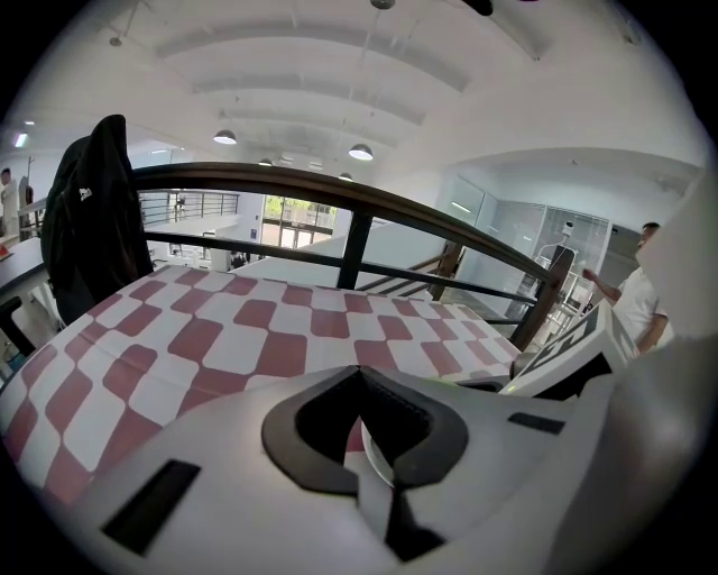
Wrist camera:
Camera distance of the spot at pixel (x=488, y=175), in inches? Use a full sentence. The camera sees the spot at pixel (x=488, y=175) at a depth of 99.1 in.
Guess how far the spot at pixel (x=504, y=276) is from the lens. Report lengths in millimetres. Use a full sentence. The camera sees the spot at pixel (x=504, y=276) at a depth of 3562 mm.
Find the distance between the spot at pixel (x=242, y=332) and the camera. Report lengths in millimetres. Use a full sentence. Relative to the camera, the spot at pixel (x=242, y=332) sits at a depth of 251 mm.
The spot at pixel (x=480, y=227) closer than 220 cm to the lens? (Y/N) N
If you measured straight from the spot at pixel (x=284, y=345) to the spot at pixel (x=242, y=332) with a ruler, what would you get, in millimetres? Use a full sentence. The 3D distance between the spot at pixel (x=284, y=345) and the spot at pixel (x=242, y=332) comes to 78 mm.
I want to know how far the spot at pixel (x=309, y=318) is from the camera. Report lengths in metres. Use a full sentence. The range from the camera to the spot at pixel (x=309, y=318) is 0.337 m.
